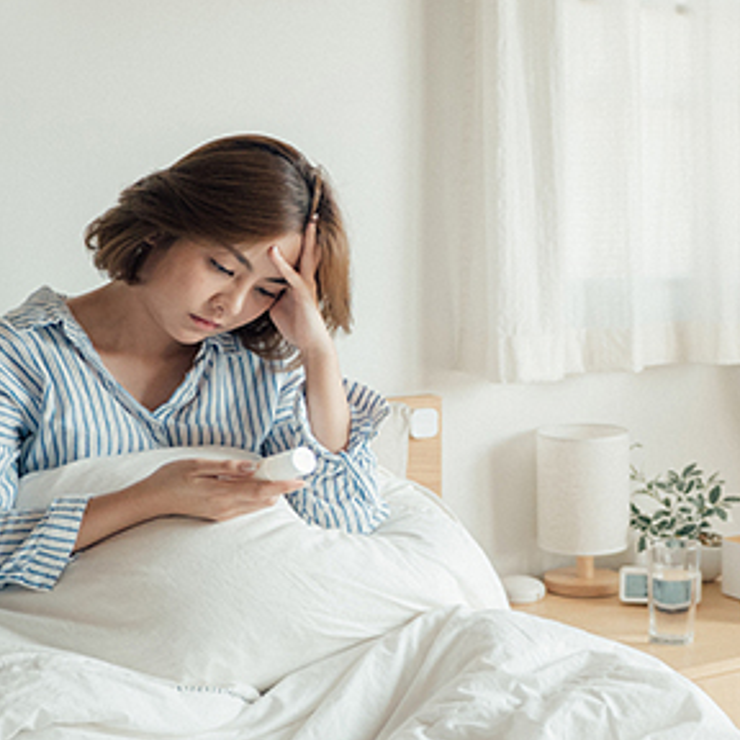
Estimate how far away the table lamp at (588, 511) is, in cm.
233.2
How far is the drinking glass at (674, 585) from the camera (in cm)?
204.5
